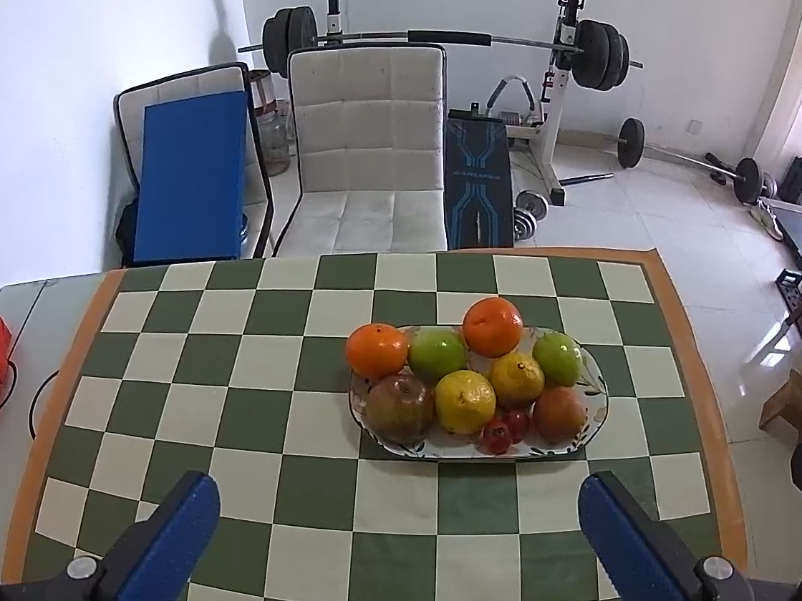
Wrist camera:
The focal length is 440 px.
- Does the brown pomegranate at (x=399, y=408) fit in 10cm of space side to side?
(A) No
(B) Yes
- B
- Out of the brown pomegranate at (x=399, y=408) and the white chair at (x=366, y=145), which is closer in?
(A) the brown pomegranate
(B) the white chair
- A
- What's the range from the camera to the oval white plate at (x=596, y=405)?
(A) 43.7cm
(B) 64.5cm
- A
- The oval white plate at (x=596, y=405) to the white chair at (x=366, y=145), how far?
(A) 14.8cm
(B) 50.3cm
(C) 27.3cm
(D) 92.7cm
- D
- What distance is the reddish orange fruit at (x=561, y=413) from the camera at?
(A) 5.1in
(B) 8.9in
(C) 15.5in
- C
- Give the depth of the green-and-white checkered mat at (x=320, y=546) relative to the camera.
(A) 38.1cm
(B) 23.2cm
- A
